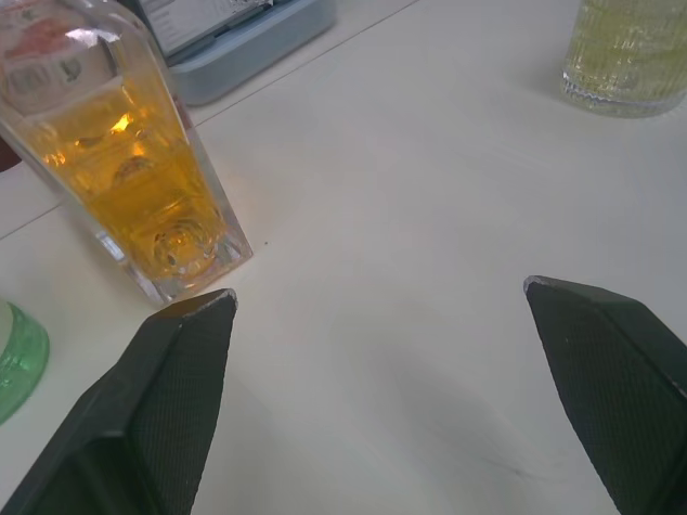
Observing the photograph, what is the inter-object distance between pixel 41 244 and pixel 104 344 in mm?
94

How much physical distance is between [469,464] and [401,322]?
0.057 m

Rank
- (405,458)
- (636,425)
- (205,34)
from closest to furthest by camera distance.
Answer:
(636,425), (405,458), (205,34)

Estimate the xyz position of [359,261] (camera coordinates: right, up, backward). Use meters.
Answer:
(0.007, -0.002, -0.194)

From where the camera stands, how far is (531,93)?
259 millimetres

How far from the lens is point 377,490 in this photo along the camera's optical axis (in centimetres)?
13.2

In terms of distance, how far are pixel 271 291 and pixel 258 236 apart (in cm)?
3.7

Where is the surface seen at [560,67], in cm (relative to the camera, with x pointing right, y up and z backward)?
(14.2, 12.4, -27.3)

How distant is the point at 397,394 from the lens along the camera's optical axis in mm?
152

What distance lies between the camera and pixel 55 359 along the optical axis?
183 millimetres

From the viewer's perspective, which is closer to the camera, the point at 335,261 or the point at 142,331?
the point at 142,331

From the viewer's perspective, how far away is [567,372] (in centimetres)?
8.4

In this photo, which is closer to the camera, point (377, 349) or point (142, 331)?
point (142, 331)

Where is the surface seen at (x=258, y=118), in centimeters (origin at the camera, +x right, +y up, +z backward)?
(-5.8, 9.5, -28.9)

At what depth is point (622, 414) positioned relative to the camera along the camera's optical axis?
0.222ft

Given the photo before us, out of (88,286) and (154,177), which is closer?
(154,177)

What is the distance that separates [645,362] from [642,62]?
226 millimetres

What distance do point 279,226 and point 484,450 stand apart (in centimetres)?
13.8

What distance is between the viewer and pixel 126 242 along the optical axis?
167 mm

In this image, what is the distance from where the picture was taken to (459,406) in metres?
0.145

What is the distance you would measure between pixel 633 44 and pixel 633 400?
8.86 inches

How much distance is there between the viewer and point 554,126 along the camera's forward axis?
23.6 centimetres

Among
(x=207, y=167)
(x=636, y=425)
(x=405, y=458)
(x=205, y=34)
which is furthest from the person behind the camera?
(x=205, y=34)
